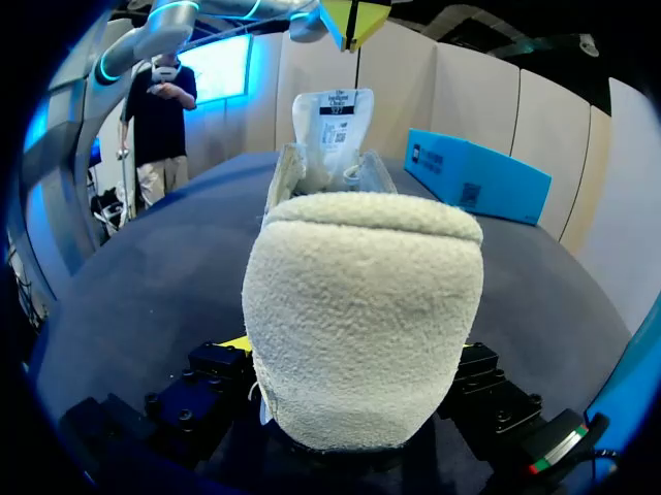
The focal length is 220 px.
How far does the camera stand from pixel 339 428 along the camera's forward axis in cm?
5.4

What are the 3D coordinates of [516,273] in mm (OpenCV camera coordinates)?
(234, 27, 227)

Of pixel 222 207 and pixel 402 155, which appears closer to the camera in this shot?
pixel 222 207

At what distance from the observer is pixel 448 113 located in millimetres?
1433

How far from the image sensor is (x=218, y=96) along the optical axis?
1.305m

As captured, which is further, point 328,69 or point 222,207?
point 328,69

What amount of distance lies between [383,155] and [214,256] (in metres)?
1.659

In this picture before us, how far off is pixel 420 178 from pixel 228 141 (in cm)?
186.4

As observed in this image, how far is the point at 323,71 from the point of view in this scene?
124.2 centimetres

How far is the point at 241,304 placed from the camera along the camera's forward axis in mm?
163

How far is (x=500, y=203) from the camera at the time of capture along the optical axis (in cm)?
37.4

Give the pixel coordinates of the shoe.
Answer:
(363, 310)

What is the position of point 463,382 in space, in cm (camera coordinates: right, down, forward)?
(4.4, 4.8, 6.2)

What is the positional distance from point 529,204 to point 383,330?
555mm

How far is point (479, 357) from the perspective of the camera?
69 mm

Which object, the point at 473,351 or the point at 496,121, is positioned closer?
the point at 473,351

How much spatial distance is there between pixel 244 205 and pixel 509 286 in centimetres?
40.6

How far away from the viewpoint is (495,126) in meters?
1.310
